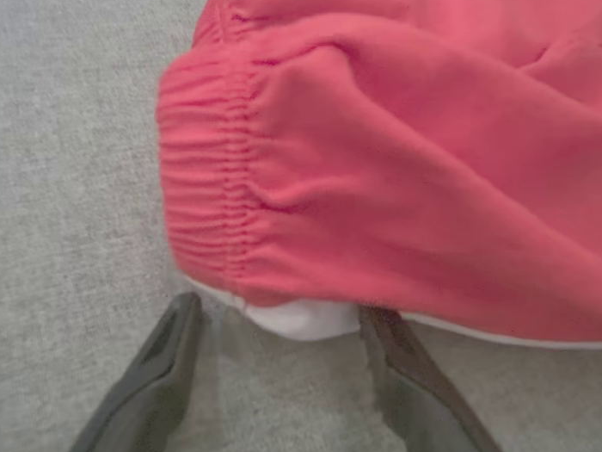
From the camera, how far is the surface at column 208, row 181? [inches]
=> The surface at column 208, row 181 sits about 3.2 inches away.
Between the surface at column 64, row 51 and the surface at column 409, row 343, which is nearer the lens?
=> It looks like the surface at column 409, row 343 is nearer.
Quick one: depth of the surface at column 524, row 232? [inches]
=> It's roughly 3.3 inches from the lens.
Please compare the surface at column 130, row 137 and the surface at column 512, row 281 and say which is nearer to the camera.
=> Looks like the surface at column 512, row 281.
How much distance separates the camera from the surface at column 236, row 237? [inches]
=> Approximately 3.2 inches.
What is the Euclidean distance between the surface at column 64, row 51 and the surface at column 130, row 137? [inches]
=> Around 1.8 inches, point to point.
